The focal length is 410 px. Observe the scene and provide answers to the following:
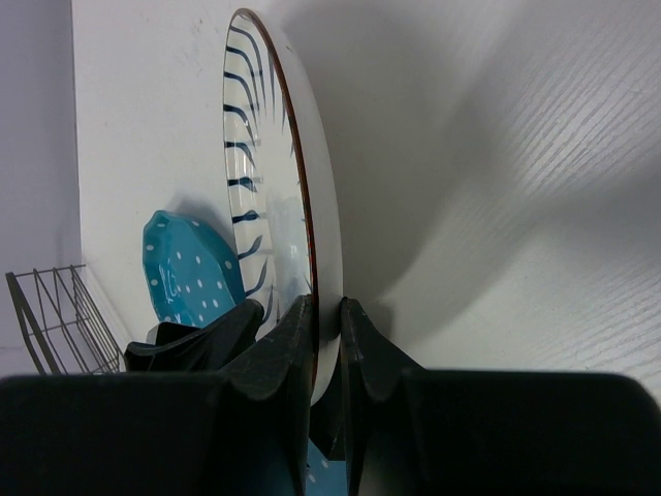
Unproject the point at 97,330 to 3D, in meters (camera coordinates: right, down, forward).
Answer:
(-0.461, 0.168, 0.811)

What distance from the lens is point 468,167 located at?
17.8cm

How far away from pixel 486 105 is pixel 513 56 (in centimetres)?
2.0

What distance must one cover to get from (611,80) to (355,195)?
0.414ft

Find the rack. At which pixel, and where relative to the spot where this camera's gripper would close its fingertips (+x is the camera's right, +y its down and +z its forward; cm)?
(63, 321), offset (-61.2, 15.5, 78.6)

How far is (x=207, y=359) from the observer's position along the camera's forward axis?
18.8cm

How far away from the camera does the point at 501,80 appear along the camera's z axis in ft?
0.518

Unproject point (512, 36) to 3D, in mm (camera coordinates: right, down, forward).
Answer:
(70, -78, 151)

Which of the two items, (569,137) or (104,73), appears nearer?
(569,137)

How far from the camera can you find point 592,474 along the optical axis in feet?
0.092

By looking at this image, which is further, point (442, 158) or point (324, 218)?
point (442, 158)

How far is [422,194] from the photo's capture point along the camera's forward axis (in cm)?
19.8

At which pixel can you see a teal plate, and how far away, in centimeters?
[191,273], 40.0 centimeters

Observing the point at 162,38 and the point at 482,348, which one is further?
the point at 162,38

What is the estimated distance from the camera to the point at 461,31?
16.3 centimetres

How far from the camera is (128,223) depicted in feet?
1.689

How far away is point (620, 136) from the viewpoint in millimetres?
137

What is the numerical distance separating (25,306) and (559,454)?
1.004m

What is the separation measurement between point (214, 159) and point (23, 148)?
0.422 meters
